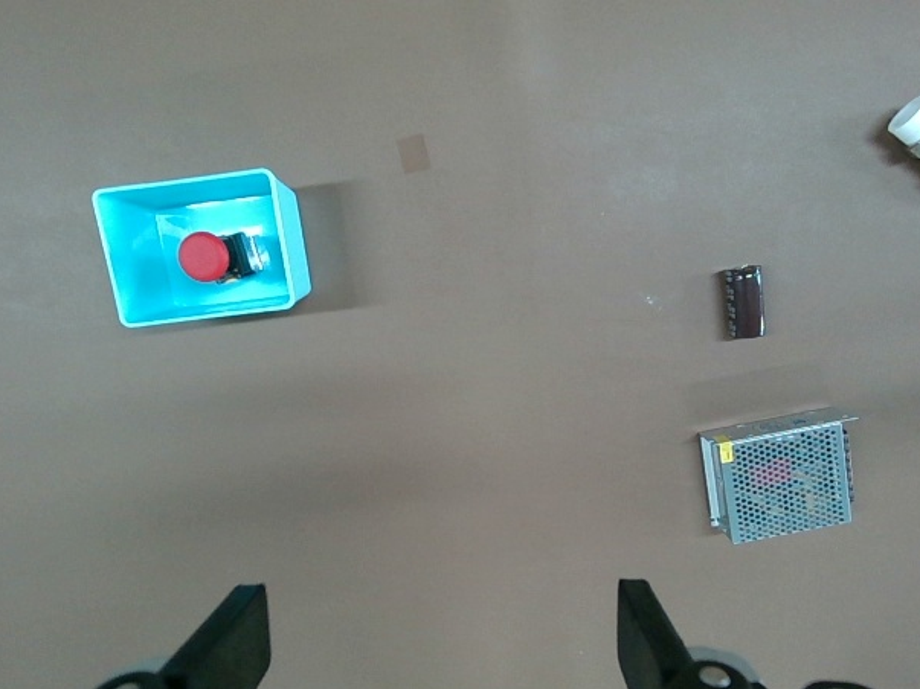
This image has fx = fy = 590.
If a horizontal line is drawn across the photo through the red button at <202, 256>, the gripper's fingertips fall below it.
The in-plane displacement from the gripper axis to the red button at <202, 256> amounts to 8.3 inches to the left and 5.0 inches up.
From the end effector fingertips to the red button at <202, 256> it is 15.5 inches.
